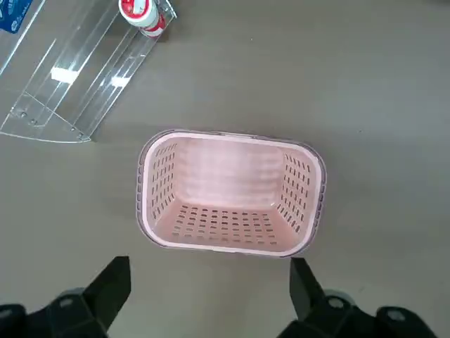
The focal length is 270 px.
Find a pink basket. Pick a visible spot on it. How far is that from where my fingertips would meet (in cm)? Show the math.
Where the fingertips would meet: at (211, 261), depth ≈ 15.6 cm
Pink basket: at (233, 203), depth ≈ 61.7 cm
Ahead = object depth − fingertip depth = 61.7 − 15.6 = 46.1 cm
Right of the fingertips ≈ 2.4 cm
Down from the fingertips ≈ 1.9 cm
Distance = √(ahead² + right² + down²) = √(46.1² + 2.4² + 1.9²) = 46.2 cm
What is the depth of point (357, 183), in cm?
61.9
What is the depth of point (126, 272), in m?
0.140
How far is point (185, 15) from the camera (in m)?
0.539
